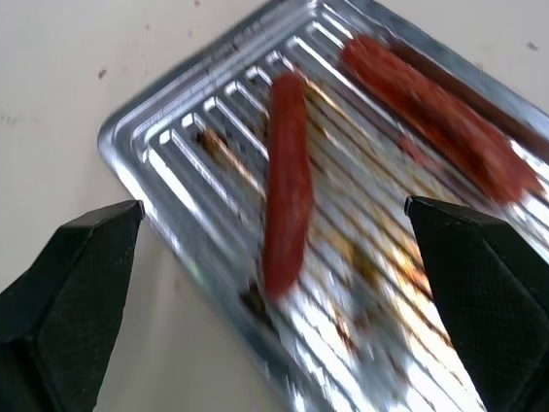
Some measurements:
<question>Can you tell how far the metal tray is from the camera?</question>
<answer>0.132 m</answer>
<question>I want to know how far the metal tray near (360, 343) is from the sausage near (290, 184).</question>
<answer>0.061 m</answer>
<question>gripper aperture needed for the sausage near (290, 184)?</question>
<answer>0.017 m</answer>
